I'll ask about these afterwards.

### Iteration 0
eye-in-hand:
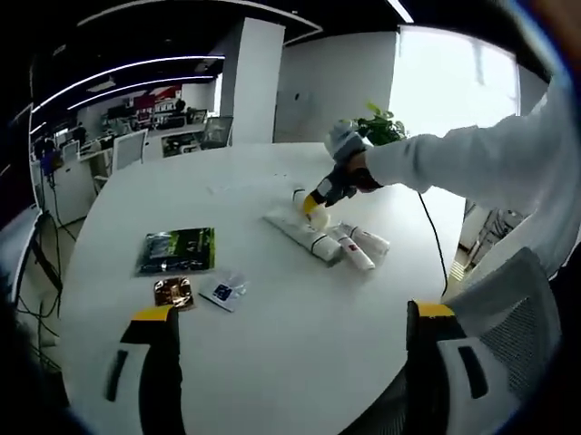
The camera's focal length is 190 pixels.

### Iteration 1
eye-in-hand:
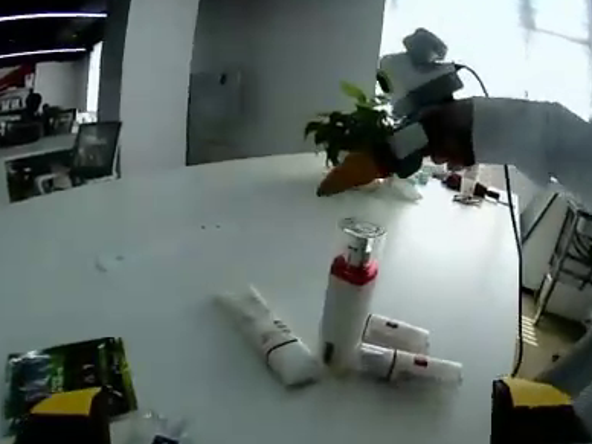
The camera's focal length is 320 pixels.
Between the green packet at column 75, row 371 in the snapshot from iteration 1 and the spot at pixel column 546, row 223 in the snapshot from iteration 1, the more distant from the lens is the spot at pixel column 546, row 223 in the snapshot from iteration 1.

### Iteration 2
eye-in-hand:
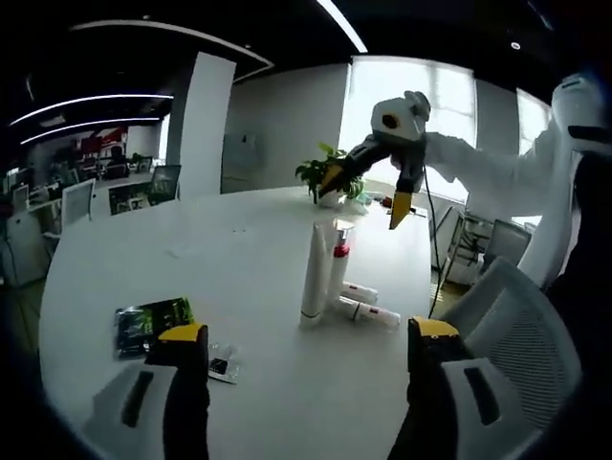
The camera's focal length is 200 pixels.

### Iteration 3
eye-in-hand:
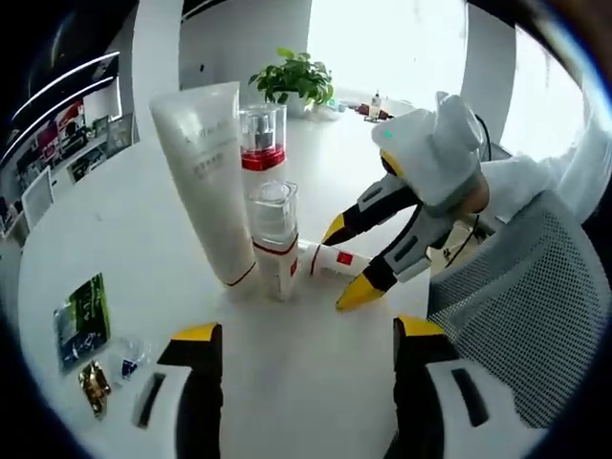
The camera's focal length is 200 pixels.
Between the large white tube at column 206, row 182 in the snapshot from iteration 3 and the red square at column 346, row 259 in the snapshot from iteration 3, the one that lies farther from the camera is the red square.
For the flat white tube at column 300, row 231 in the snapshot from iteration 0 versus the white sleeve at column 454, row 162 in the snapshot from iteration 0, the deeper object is the flat white tube.

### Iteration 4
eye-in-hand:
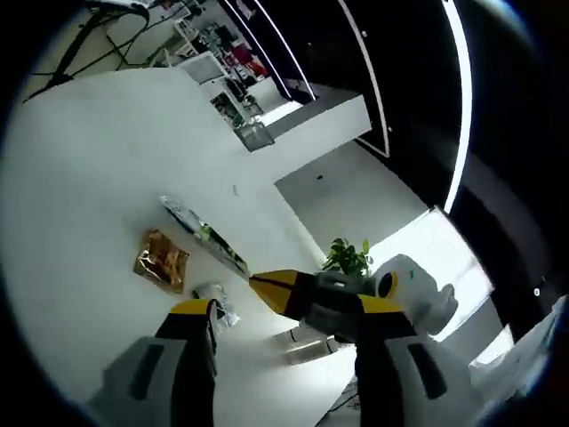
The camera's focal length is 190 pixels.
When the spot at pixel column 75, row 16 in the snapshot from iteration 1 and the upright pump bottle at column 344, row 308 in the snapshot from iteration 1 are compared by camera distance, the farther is the spot at pixel column 75, row 16 in the snapshot from iteration 1.
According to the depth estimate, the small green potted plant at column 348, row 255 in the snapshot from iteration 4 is 110.7 centimetres from the camera.
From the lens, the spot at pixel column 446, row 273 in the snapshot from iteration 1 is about 55.9 centimetres away.
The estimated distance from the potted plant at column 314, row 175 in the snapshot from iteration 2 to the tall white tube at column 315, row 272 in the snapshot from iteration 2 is 91.2 centimetres.
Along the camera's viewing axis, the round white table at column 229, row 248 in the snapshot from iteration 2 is 53.4 centimetres out.
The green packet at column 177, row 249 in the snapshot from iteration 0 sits 30.3 centimetres from the camera.
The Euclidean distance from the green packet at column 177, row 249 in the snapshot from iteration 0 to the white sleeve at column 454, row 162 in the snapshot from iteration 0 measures 45.6 centimetres.
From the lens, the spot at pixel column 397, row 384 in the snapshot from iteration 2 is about 20.1 centimetres away.
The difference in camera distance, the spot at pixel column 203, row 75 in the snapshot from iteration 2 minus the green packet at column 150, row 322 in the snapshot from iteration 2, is 171.4 centimetres.
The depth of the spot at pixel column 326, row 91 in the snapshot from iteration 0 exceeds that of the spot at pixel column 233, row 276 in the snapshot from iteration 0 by 240.2 centimetres.
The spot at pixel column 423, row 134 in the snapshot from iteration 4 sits 212.3 centimetres from the camera.
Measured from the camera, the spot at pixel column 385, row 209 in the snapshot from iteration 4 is 281.2 centimetres away.
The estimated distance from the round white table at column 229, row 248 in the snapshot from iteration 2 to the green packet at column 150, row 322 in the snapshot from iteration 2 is 32.4 centimetres.
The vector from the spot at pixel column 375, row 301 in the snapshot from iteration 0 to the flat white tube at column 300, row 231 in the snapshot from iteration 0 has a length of 18.5 centimetres.
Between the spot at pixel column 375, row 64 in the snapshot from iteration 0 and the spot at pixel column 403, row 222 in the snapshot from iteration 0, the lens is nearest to the spot at pixel column 403, row 222 in the snapshot from iteration 0.
